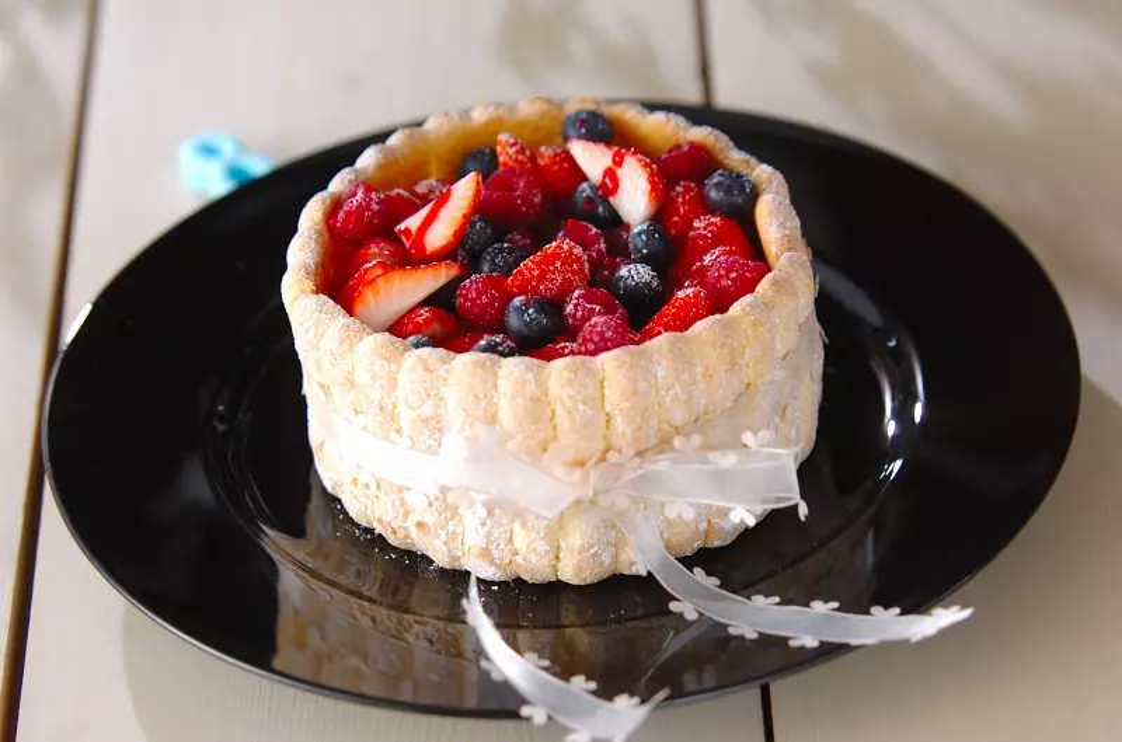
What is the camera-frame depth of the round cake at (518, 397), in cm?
110.0
